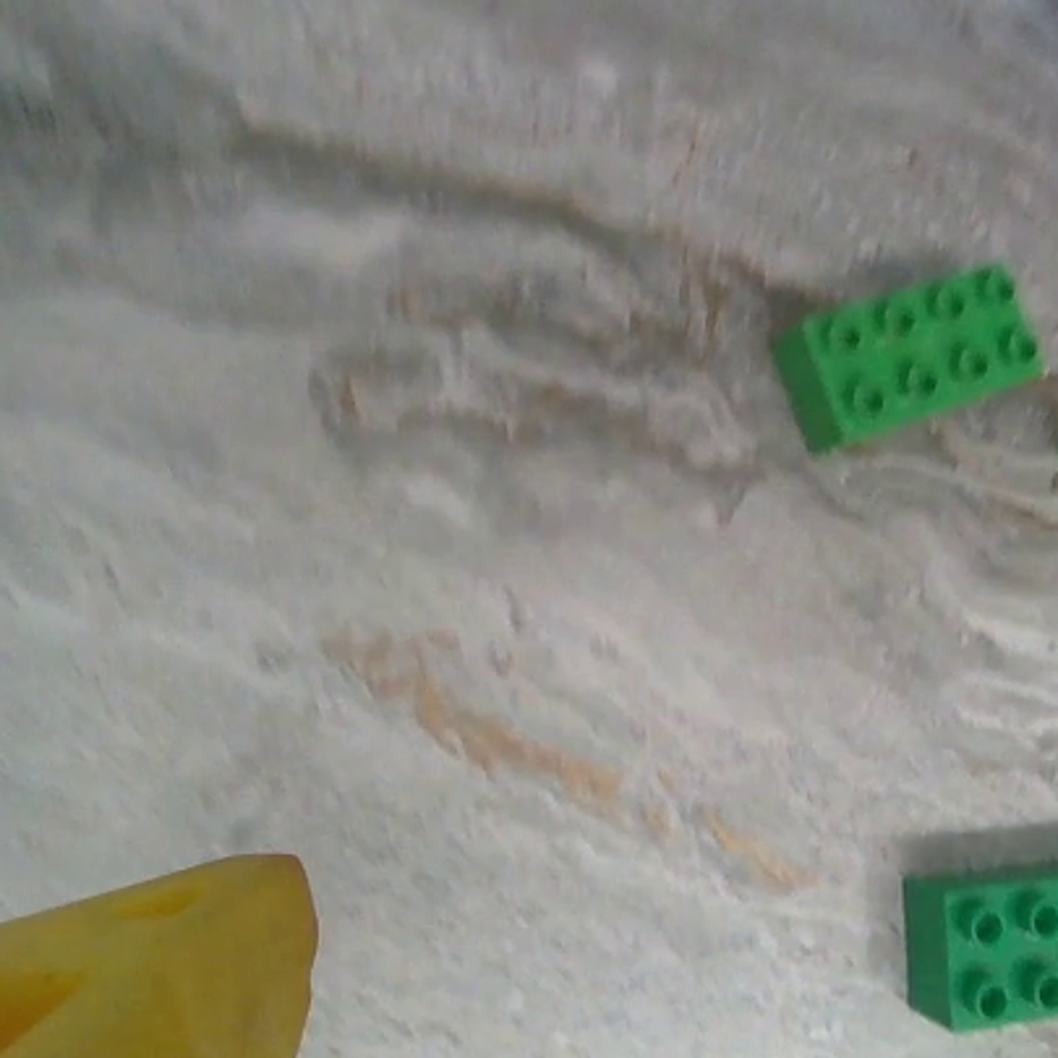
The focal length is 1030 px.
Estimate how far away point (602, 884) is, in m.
0.23
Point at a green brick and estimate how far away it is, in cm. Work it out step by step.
Pixel: (1001, 944)
Opposite edges: (994, 869), (1012, 1024)
Size in the image = sqrt((1012 - 994)^2 + (1024 - 869)^2) = 156 px
True size ≈ 3.4 cm
Depth = focal length * true size / size in the image = 1030 * 3.4 / 156 = 22.4 cm
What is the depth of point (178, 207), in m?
0.22
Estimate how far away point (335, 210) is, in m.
0.23
